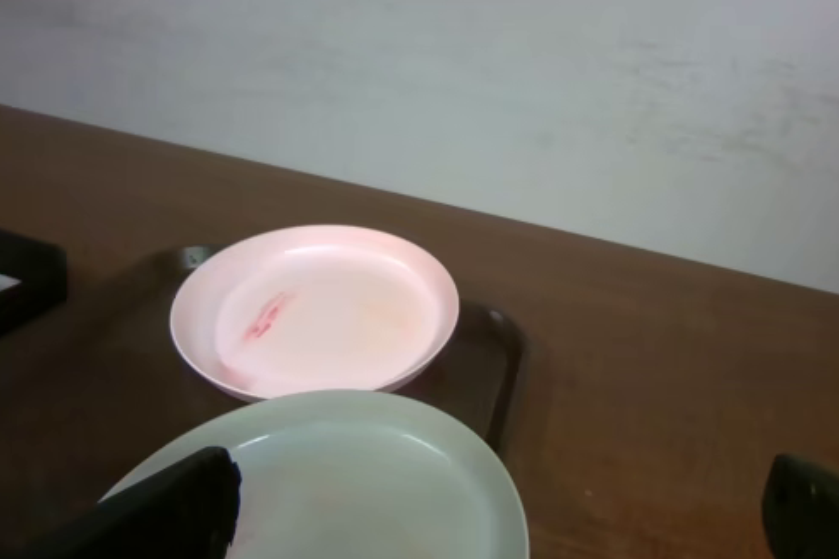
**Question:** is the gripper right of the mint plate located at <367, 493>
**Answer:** Yes

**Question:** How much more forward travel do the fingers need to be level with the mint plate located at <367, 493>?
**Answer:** 14.0cm along the approach axis.

